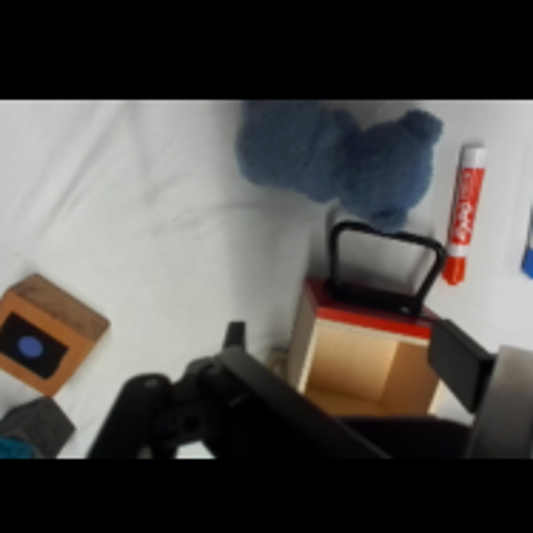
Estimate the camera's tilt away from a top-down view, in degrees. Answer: 18
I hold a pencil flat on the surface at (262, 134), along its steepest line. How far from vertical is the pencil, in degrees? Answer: 76
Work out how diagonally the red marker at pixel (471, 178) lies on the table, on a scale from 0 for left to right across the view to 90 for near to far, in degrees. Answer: 90
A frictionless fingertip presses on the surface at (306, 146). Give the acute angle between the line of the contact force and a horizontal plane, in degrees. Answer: 74
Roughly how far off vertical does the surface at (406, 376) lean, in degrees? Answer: 6
